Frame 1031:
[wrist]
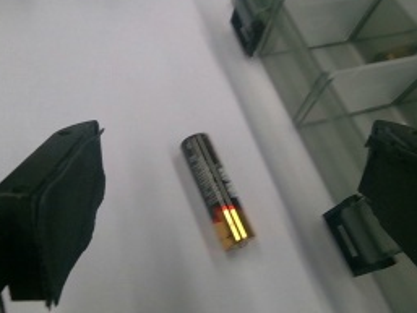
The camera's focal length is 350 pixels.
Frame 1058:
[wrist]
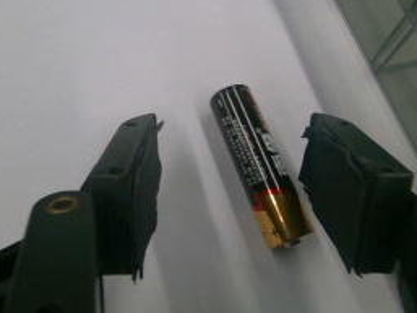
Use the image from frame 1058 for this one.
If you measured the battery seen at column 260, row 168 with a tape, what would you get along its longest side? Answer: The span of the battery seen at column 260, row 168 along its longest direction is 50 mm.
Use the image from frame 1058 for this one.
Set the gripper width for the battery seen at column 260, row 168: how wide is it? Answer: Measured across, the battery seen at column 260, row 168 comes to 13 mm.
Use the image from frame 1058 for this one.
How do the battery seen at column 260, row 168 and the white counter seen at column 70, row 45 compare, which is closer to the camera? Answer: Of the white counter seen at column 70, row 45 and the battery seen at column 260, row 168, the one nearer the lens is the battery.
